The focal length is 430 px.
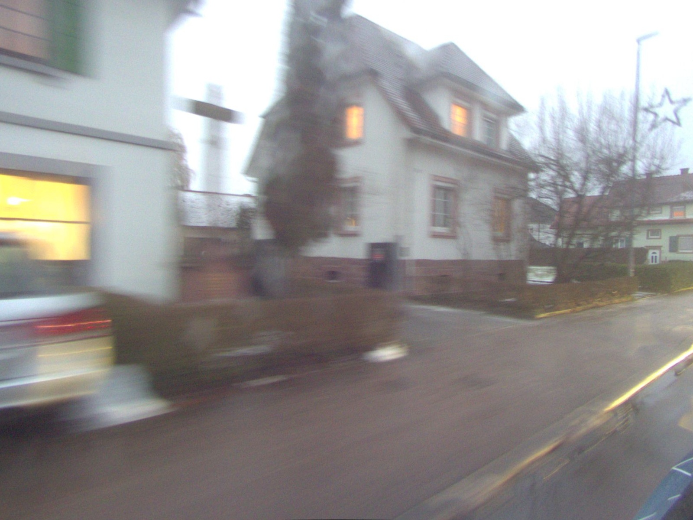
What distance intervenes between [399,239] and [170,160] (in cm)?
653

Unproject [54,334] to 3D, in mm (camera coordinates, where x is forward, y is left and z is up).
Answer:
(5178, 3545, -872)

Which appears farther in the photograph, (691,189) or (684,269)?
(691,189)

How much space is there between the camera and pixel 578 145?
1270 centimetres

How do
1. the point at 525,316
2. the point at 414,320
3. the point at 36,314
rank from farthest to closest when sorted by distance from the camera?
the point at 525,316 > the point at 414,320 > the point at 36,314

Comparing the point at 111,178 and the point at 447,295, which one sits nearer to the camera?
the point at 111,178

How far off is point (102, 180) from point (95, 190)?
21 cm

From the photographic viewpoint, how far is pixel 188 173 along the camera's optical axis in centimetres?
814

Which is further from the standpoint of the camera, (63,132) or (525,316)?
(525,316)

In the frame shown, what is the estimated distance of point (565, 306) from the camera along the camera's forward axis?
10.4 meters

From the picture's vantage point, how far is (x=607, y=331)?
8.22 metres

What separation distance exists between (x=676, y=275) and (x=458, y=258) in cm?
999

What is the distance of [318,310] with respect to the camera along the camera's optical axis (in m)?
5.13

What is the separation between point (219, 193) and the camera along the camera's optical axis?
7.27m

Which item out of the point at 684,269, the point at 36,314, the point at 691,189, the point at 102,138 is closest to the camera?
the point at 36,314

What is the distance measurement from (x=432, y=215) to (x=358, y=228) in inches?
142

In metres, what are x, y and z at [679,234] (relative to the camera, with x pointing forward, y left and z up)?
(43.51, -33.37, 2.49)

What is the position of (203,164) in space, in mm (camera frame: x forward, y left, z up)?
(7082, 2368, 1516)

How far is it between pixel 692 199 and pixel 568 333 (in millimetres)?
46385

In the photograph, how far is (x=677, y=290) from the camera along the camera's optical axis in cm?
1707

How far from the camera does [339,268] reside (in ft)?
47.4

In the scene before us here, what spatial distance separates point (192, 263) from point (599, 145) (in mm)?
11752

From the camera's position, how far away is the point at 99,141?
7231 mm
